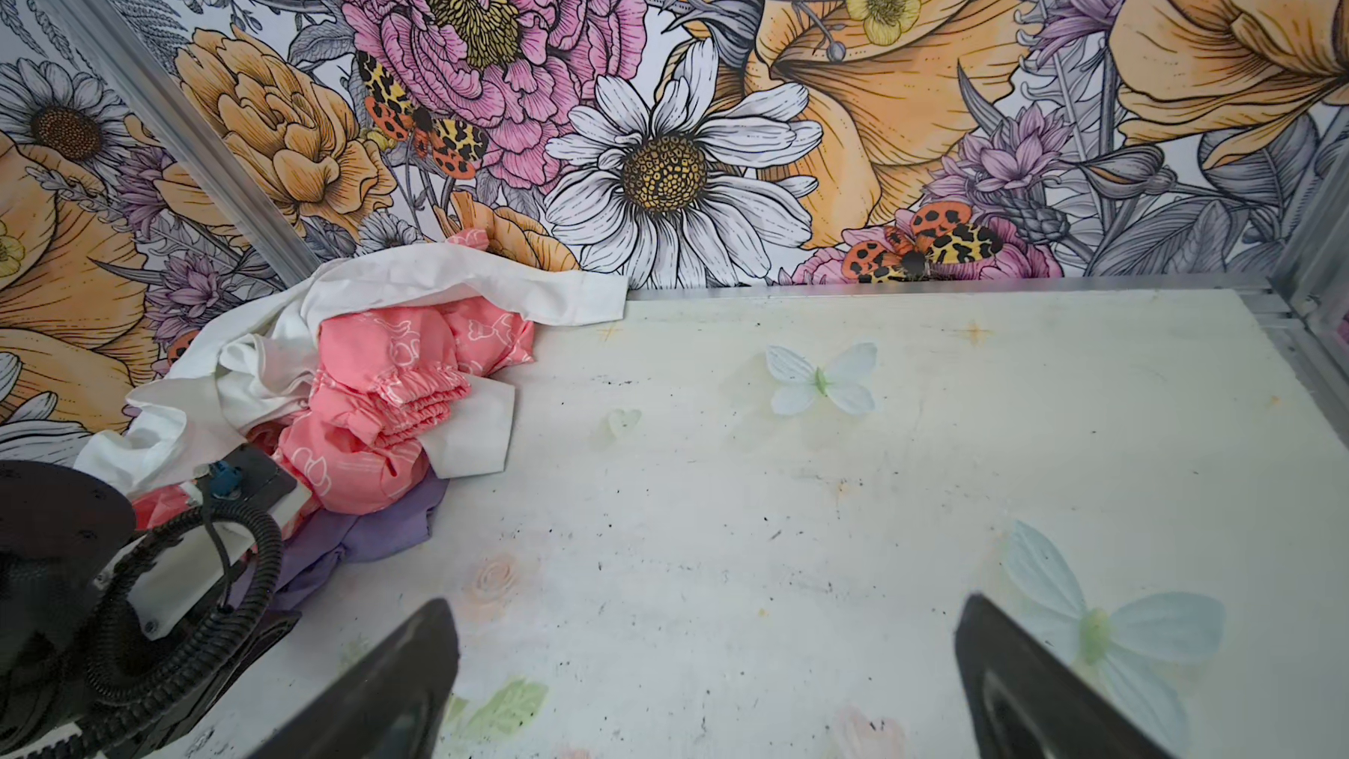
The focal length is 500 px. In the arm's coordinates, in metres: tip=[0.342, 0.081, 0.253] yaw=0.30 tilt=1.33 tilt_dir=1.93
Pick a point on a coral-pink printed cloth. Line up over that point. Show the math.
Coral-pink printed cloth: at (356, 477)
Going straight down, the gripper lands: below the image
Offset right in the image ≈ -0.317 m
Offset up in the image ≈ 0.196 m
Image right, in the arm's axes = (cos(yaw), sin(yaw)) = (cos(0.30), sin(0.30)) = (0.955, 0.296)
Image up, in the arm's axes = (-sin(yaw), cos(yaw)) = (-0.296, 0.955)
Move = offset right × image right + offset up × image up = -0.317 × (0.955, 0.296) + 0.196 × (-0.296, 0.955) = (-0.361, 0.093) m
Target = tip + move = (0.342, 0.081) + (-0.361, 0.093) = (-0.019, 0.174) m
Distance to move = √((-0.361)² + 0.093²) = 0.373 m
Lined up to begin with (within 0.02 m)? 0.373 ≥ 0.02, so no
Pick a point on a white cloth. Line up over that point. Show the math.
White cloth: at (467, 446)
Going straight down, the gripper lands: below the image
Offset right in the image ≈ -0.272 m
Offset up in the image ≈ 0.253 m
Image right, in the arm's axes = (cos(yaw), sin(yaw)) = (cos(0.30), sin(0.30)) = (0.955, 0.296)
Image up, in the arm's axes = (-sin(yaw), cos(yaw)) = (-0.296, 0.955)
Move = offset right × image right + offset up × image up = -0.272 × (0.955, 0.296) + 0.253 × (-0.296, 0.955) = (-0.335, 0.161) m
Target = tip + move = (0.342, 0.081) + (-0.335, 0.161) = (0.007, 0.242) m
Distance to move = √((-0.335)² + 0.161²) = 0.372 m
Lined up to begin with (within 0.02 m)? 0.372 ≥ 0.02, so no
